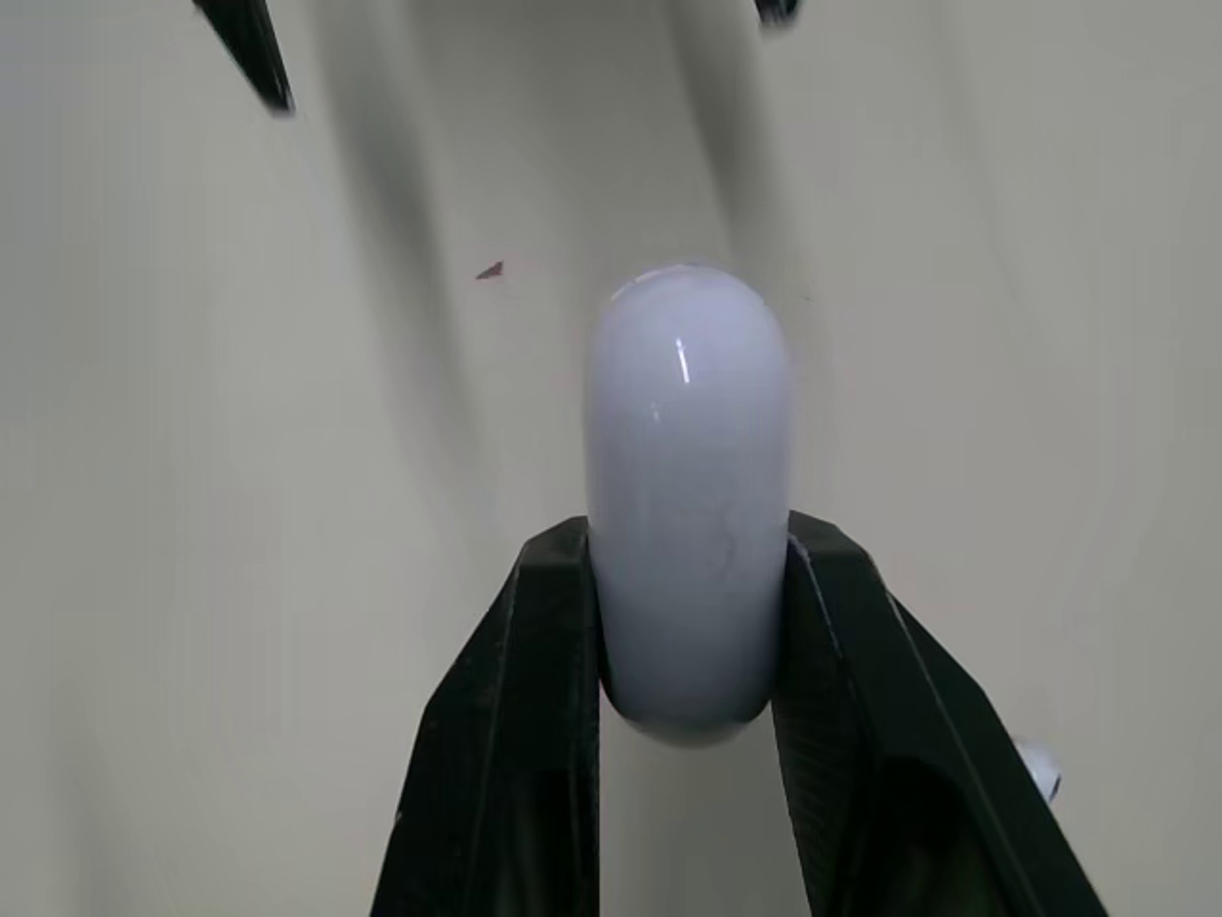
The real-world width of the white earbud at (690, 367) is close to 2.0 centimetres.
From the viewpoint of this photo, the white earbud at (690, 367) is 7.1 centimetres away.
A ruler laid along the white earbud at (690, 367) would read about 4.9 centimetres.
